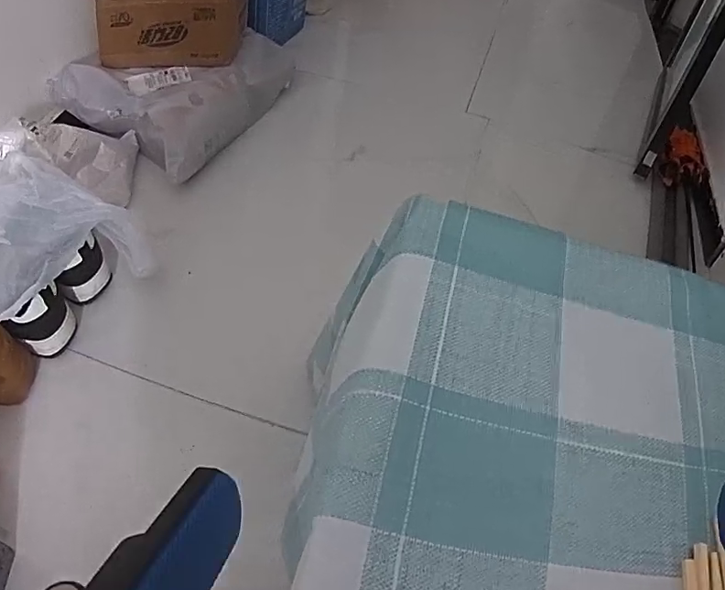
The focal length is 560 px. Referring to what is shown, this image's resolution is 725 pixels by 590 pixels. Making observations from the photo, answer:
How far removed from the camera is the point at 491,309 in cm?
28.2

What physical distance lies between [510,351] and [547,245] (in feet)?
0.274

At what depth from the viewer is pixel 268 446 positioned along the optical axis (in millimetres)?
667

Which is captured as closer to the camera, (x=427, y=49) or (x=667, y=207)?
(x=667, y=207)

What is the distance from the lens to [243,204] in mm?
911

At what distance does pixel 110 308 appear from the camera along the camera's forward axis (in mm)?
763

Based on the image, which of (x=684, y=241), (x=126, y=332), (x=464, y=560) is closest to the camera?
(x=464, y=560)

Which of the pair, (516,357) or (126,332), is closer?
(516,357)

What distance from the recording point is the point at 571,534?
21.0 centimetres

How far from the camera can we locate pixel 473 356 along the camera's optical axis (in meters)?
0.262

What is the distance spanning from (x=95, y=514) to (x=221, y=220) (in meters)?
0.486

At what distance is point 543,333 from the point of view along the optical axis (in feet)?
0.905

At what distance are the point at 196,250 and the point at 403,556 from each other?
0.717 metres

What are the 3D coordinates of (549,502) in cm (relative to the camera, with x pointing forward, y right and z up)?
(21.8, 7.7, -8.8)

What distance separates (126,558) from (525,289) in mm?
253

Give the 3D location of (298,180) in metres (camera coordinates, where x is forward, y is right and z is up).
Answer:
(0.959, -0.113, 0.195)

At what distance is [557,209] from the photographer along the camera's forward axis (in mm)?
980

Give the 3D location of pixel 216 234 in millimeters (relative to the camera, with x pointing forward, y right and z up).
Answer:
(866, -232, 94)

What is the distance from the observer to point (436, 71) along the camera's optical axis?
1.242 meters

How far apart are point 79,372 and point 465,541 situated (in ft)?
2.147

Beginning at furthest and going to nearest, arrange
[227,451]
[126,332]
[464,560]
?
[126,332], [227,451], [464,560]

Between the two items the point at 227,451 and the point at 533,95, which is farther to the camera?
the point at 533,95

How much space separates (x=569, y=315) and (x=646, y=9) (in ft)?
7.122
